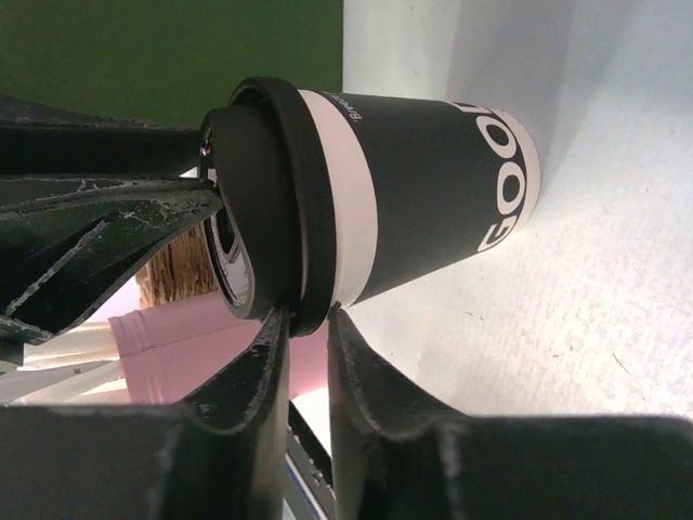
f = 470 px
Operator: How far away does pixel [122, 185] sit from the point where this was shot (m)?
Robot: 0.139
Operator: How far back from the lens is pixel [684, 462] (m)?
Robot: 0.033
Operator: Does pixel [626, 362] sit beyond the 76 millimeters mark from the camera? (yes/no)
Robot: yes
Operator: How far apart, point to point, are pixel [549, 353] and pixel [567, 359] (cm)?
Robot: 0.9
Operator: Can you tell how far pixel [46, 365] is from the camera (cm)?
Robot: 27.2
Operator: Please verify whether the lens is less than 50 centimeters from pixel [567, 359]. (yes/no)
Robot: yes
